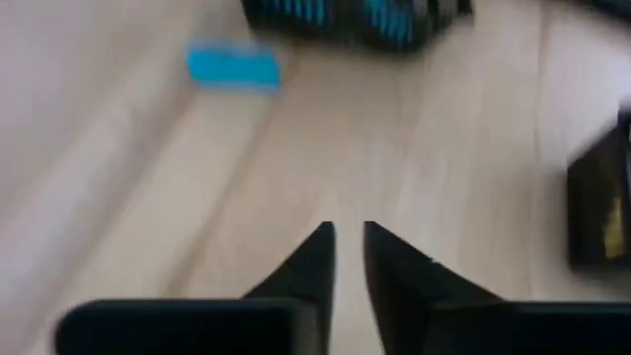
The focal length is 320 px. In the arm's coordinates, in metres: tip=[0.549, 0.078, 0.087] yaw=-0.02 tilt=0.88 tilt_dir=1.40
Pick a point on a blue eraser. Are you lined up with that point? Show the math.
Blue eraser: at (227, 65)
Spot straight below the gripper: (312, 280)
Offset right in the image ≈ -0.062 m
Offset up in the image ≈ 0.130 m
Image right, in the arm's axes = (cos(yaw), sin(yaw)) = (cos(-0.02), sin(-0.02)) = (1.000, -0.020)
Image up, in the arm's axes = (-sin(yaw), cos(yaw)) = (0.020, 1.000)
Move = offset right × image right + offset up × image up = -0.062 × (1.000, -0.020) + 0.130 × (0.020, 1.000) = (-0.059, 0.131) m
New position = tip + move = (0.549, 0.078) + (-0.059, 0.131) = (0.490, 0.209) m
Length of the move = √((-0.059)² + 0.131²) = 0.144 m
Lined up (within 0.02 m)? 0.144 ≥ 0.02, so no
